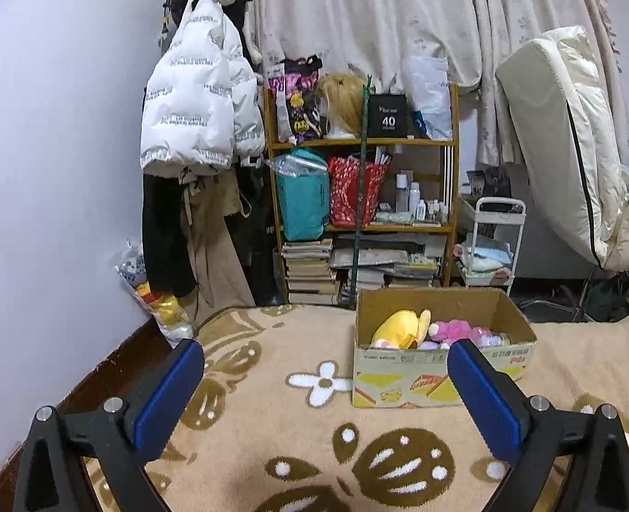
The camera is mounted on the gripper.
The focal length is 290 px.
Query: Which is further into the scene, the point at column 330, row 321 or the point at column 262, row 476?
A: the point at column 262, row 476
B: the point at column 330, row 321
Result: B
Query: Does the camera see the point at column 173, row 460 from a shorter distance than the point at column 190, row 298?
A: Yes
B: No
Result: A
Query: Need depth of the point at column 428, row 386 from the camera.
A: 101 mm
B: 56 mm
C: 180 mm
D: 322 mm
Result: D
